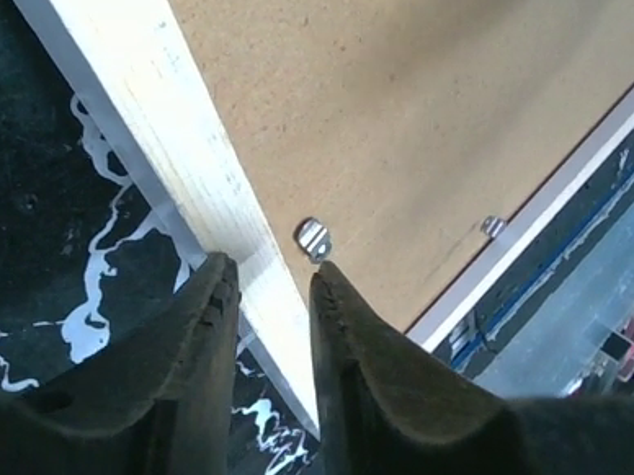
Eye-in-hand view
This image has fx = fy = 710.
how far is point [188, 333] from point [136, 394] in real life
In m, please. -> 0.022
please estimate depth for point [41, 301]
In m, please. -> 0.146
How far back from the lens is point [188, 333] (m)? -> 0.100
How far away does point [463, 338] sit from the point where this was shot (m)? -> 0.407
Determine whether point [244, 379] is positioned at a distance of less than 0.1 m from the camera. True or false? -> False
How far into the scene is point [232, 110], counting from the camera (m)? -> 0.138
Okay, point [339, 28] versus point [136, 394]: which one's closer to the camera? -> point [136, 394]
